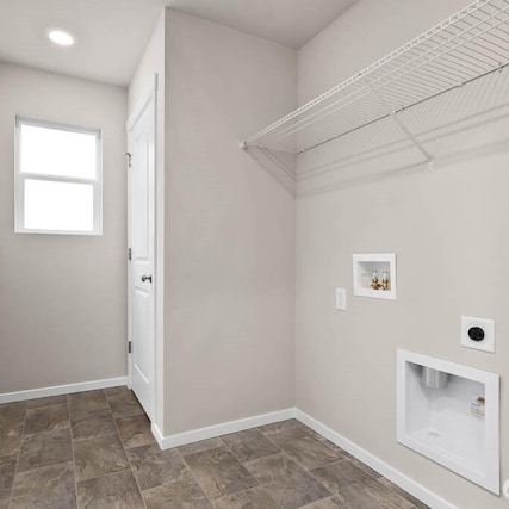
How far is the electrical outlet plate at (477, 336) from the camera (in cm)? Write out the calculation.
Edge pixels: (477, 317), (477, 350)
Real size ≈ 12.7 cm
Apparent size = 350 − 317 = 33 px
Focal length ≈ 380 px
Depth = focal length × real size / apparent size = 380 × 12.7 / 33 = 146.2 cm
